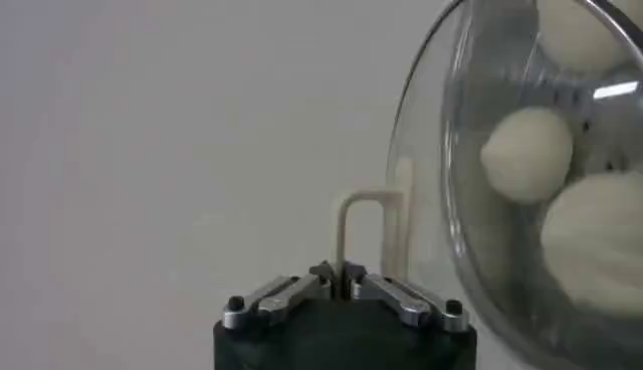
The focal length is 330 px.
From where this photo was taken, how far away is the spot at pixel (117, 244)? Report lengths in millimeters.
557
distance the spot at pixel (322, 240) and the spot at pixel (113, 271)
Report lengths in millimeters.
361
What's the camera depth reading for the spot at pixel (382, 67)? Report lengths in millimeters.
521
